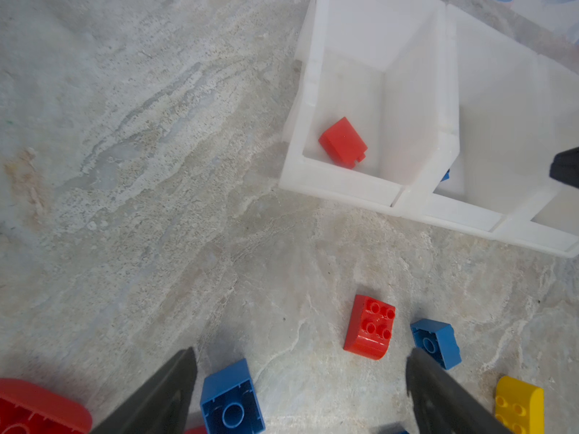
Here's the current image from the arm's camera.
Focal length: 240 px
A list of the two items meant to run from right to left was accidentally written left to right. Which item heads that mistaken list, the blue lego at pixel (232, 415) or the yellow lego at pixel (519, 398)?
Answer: The blue lego.
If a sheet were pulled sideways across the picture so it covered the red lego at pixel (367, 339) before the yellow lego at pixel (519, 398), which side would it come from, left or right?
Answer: Left.
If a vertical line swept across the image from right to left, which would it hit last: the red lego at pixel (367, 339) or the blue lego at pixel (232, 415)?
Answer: The blue lego.
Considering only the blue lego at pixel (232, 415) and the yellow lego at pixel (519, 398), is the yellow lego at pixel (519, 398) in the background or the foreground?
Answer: The background.
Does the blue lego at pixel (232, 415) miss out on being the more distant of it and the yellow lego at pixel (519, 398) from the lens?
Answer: Yes.
